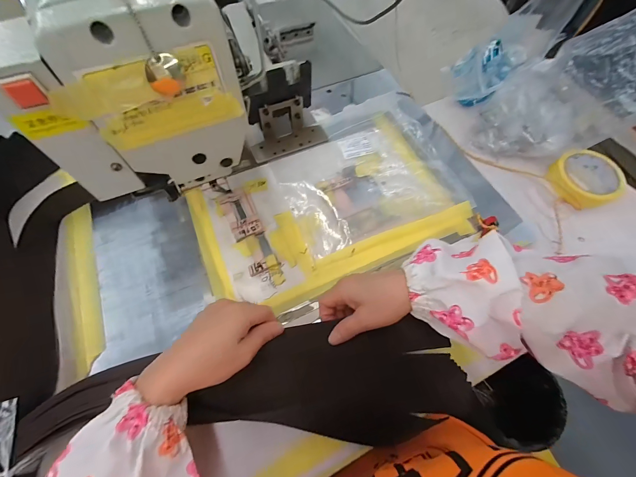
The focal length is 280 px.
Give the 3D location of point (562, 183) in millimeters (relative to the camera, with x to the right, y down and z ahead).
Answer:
(376, -85, 436)

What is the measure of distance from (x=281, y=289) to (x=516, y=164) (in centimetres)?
42.9

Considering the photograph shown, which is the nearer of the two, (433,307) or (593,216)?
(433,307)

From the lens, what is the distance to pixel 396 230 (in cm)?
39.0

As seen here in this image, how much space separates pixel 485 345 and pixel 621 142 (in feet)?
1.700

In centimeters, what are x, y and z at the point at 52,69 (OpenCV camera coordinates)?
(-16.3, -10.4, 17.4)

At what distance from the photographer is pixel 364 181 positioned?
1.403ft

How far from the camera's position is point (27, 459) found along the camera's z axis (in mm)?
248

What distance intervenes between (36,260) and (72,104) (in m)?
0.274

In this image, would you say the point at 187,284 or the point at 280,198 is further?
the point at 280,198

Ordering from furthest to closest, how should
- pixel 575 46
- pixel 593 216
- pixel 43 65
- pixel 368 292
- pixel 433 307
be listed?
pixel 593 216
pixel 575 46
pixel 368 292
pixel 433 307
pixel 43 65

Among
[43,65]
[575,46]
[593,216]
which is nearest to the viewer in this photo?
[43,65]

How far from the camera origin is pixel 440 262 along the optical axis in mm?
247

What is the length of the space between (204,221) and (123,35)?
24.5cm

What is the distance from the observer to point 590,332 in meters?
0.217

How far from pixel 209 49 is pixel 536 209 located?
471 millimetres

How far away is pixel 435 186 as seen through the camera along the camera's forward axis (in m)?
0.430

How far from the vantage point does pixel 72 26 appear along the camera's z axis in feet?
0.537

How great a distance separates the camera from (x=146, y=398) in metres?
0.214

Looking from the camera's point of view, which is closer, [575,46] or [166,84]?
[166,84]

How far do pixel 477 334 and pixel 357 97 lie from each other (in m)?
0.444

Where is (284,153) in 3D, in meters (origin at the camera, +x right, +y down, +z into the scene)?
(-0.054, -0.136, 0.450)

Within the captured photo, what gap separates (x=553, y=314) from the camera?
221mm
